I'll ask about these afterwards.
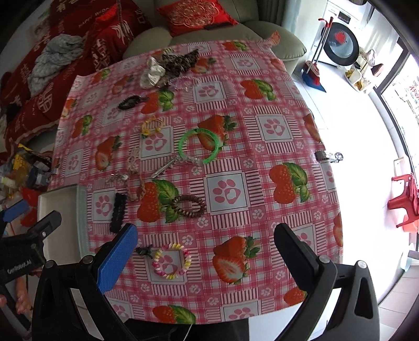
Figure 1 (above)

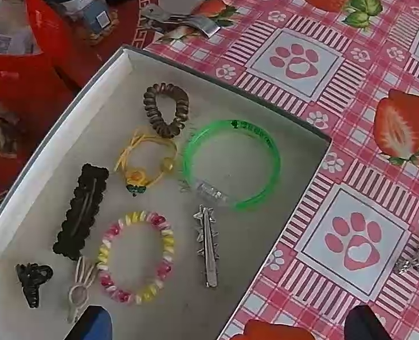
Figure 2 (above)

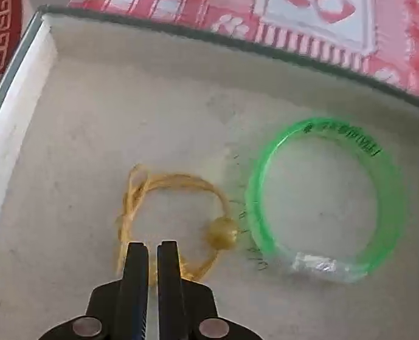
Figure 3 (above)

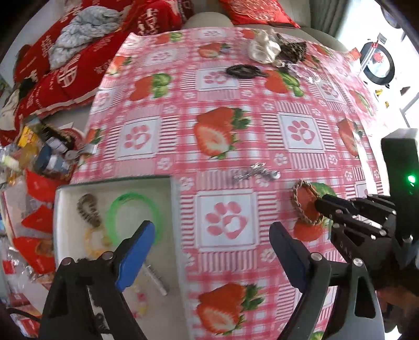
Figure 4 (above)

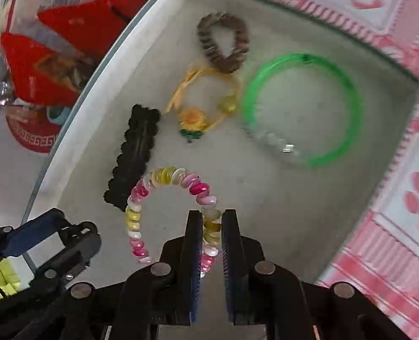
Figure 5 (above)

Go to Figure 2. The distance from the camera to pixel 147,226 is 0.266 meters.
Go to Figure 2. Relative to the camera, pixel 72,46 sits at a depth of 0.495 meters.
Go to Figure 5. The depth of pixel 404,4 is 0.136 meters.
